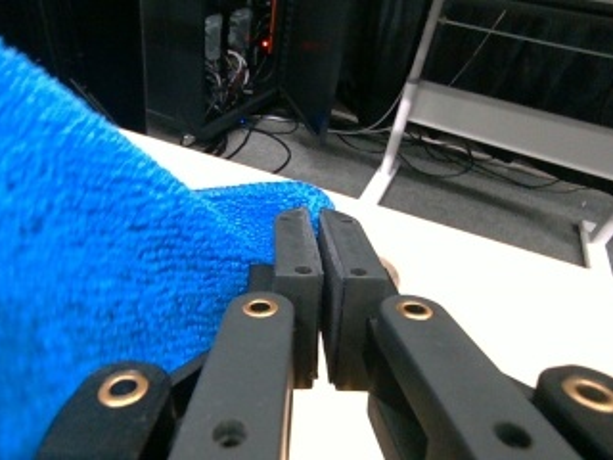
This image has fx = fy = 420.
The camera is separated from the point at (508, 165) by 185.0 cm.
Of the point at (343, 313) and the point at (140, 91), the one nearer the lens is the point at (343, 313).
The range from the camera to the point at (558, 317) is 28.9 cm.
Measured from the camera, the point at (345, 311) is 7.9 cm away.
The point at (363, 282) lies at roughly 7.7 cm from the camera.
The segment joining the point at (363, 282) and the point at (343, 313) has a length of 0.7 cm.
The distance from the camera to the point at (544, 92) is 164.0 cm.
